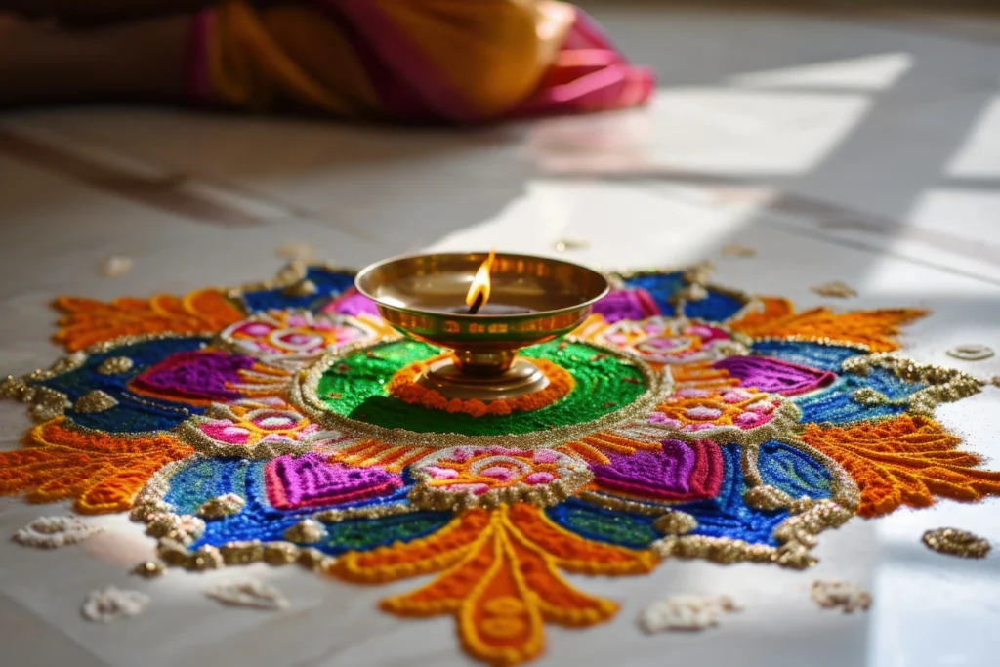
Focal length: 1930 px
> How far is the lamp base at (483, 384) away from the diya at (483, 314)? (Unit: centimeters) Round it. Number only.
4
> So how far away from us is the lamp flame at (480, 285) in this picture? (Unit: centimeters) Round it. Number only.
76
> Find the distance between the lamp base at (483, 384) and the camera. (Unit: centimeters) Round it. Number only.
78
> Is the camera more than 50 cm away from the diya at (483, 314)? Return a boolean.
True
